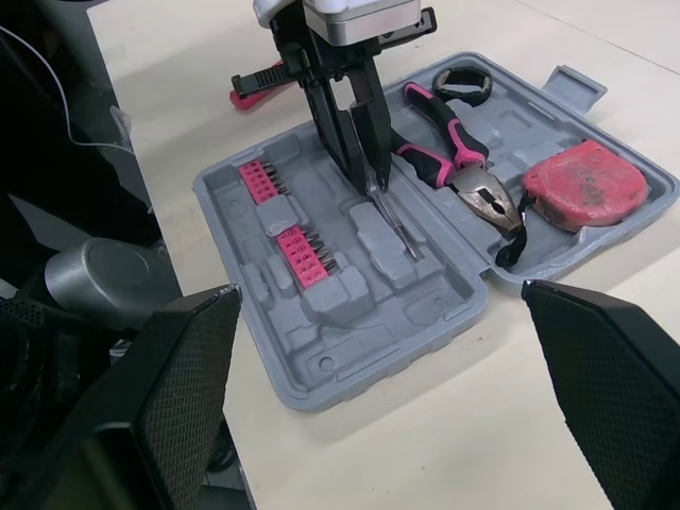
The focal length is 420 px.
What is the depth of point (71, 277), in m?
0.37
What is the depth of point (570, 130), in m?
0.27
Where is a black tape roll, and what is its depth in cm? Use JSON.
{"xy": [462, 81], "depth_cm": 33.0}
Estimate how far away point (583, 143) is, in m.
0.26
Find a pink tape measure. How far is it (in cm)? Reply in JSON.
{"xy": [587, 182], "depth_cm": 23.6}
